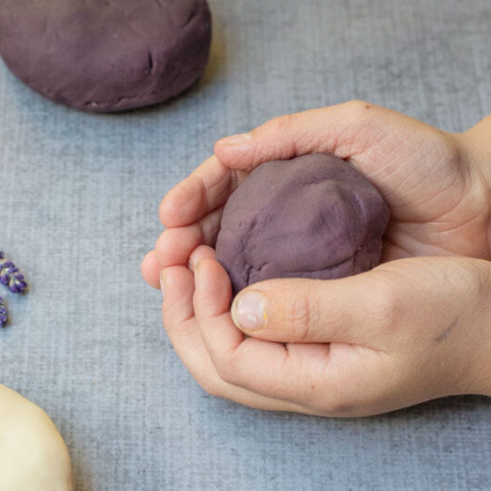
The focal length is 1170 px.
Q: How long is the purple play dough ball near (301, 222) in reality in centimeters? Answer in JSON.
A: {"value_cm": 6.2}
